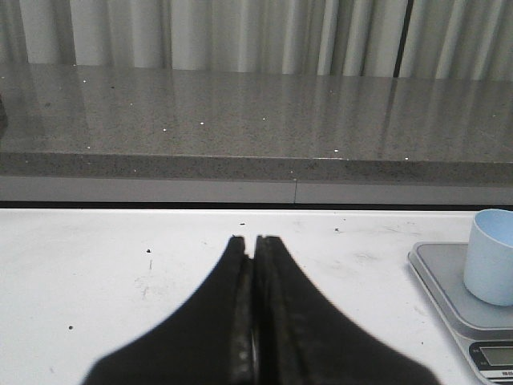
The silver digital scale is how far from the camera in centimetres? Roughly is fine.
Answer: Approximately 40 cm.
